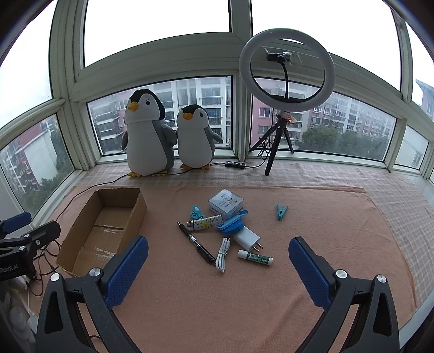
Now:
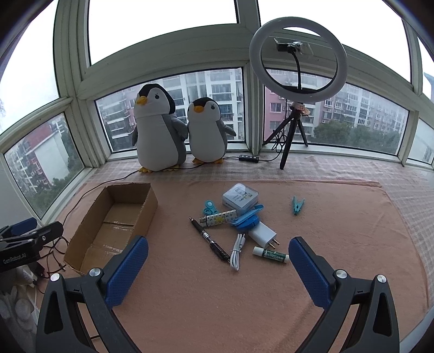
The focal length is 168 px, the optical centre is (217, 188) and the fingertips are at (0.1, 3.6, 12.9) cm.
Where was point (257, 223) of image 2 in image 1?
[242, 228]
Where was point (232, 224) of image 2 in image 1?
[218, 229]
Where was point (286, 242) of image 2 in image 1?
[270, 246]
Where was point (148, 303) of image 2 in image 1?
[139, 304]
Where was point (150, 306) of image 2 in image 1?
[141, 308]
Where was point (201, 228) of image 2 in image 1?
[188, 232]
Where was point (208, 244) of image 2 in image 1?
[195, 247]
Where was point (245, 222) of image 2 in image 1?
[230, 226]
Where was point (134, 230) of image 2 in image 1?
[124, 234]
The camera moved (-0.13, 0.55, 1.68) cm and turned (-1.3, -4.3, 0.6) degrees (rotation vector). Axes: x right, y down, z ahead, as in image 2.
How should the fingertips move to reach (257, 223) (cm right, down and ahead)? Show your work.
Same point in image 1: (242, 228)
Lens distortion: small
Without the rotation = (242, 228) rotated by (1.3, 4.3, -0.6) degrees = (255, 224)
Shift in x = 255 - 257 = -2 px, too small to triangulate
Estimated depth ≈ 32.9 cm
Right of the camera ≈ 8.1 cm
Down from the camera ≈ 7.2 cm
Offset = (right, down, depth) - fingertips = (8.1, 7.2, 32.9) - (0.1, 3.6, 12.9) = (8.0, 3.6, 20.0) cm
Between the fingers? no
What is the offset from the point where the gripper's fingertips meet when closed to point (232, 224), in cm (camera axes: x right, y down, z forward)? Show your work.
Same point in image 1: (218, 229)
Lens distortion: small
Without the rotation = (218, 229) rotated by (1.3, 4.3, -0.6) degrees = (231, 225)
Shift in x = 231 - 232 = -1 px, too small to triangulate
Estimated depth ≈ 35.1 cm
Right of the camera ≈ 3.1 cm
Down from the camera ≈ 7.8 cm
Offset = (right, down, depth) - fingertips = (3.1, 7.8, 35.1) - (0.1, 3.6, 12.9) = (3.0, 4.2, 22.2) cm
Between the fingers? no
